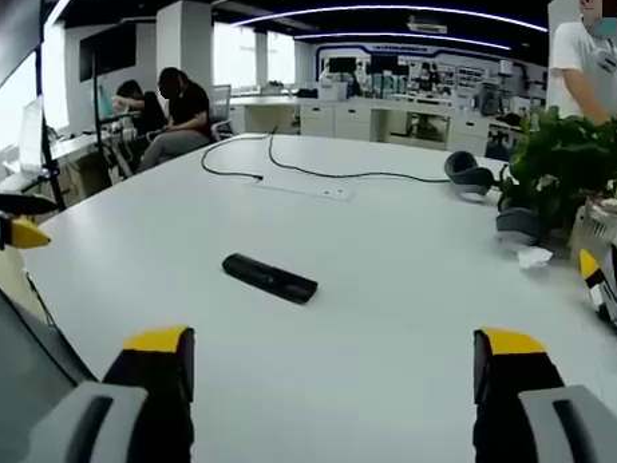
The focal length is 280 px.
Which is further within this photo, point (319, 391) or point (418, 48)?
point (418, 48)

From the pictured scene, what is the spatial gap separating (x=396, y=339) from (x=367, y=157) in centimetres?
74.3

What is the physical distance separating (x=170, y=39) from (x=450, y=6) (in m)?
4.556

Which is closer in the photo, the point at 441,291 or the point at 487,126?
the point at 441,291

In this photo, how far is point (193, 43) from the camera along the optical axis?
351.6 centimetres

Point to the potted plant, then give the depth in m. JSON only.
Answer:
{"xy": [566, 167], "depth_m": 0.329}

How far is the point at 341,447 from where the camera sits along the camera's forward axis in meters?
0.194

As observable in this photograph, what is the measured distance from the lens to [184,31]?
10.711 ft

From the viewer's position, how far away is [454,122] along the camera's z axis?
2.240 m

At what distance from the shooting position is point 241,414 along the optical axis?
226 mm

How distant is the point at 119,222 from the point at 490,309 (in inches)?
29.34

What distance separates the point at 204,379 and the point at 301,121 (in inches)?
118.47

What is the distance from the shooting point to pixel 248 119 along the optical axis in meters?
3.212

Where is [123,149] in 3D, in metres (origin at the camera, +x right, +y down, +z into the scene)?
(-1.718, -0.699, 2.105)

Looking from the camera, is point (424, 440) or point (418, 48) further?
point (418, 48)

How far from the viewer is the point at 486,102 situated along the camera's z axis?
8.047 feet

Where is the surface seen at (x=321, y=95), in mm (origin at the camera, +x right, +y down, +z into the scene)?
(131, -1547, 2952)

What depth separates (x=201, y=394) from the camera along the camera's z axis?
9.53 inches
